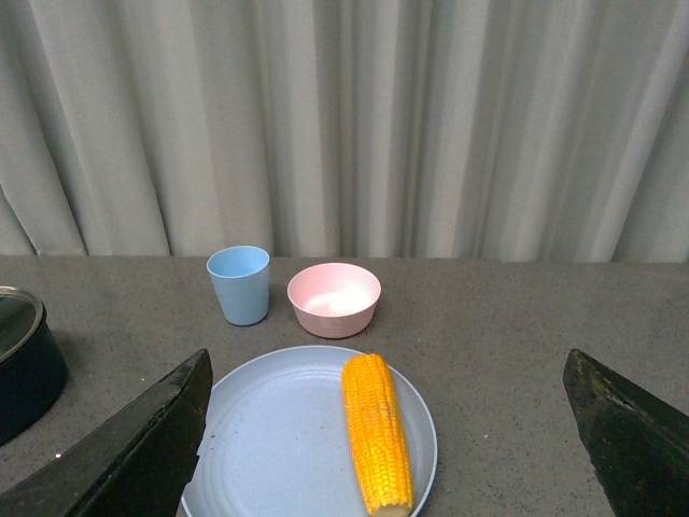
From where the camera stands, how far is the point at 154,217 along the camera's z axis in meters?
0.687

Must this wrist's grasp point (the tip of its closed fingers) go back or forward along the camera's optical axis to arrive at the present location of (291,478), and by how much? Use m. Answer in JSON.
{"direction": "forward", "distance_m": 0.264}

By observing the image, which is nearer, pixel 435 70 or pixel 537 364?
pixel 537 364

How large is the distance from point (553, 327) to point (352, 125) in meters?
0.397

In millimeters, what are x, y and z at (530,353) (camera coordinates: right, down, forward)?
(217, 105, 500)

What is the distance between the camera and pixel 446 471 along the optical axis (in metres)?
0.373

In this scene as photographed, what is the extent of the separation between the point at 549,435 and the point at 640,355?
0.187 meters

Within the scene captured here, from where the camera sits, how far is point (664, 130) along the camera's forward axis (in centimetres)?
60.3

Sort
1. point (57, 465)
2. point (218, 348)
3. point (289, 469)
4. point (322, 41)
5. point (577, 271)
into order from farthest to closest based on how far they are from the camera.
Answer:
point (577, 271) > point (322, 41) > point (218, 348) > point (289, 469) > point (57, 465)

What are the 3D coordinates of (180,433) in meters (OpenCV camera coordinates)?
(-0.032, 0.033, 0.083)

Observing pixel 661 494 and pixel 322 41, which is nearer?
pixel 661 494

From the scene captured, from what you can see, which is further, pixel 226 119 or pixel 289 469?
pixel 226 119

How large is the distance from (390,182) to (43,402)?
1.677ft

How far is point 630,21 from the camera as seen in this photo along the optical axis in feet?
1.772

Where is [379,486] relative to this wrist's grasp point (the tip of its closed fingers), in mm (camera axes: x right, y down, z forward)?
(18, 143, 217)

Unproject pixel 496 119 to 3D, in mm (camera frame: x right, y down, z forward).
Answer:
(222, -212, 625)

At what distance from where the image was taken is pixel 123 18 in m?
0.552

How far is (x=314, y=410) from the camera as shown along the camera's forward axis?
0.425 meters

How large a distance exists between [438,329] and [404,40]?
37.5cm

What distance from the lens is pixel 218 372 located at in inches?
19.04

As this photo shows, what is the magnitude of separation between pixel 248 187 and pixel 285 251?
0.133m

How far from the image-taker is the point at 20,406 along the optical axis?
40.6 centimetres

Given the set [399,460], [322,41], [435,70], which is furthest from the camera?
[435,70]

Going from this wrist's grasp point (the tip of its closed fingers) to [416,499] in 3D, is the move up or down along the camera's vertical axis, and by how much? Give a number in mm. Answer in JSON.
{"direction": "down", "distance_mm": 159}

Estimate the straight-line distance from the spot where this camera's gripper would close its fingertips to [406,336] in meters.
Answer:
0.439

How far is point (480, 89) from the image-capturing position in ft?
1.903

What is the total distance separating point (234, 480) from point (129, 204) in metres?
0.474
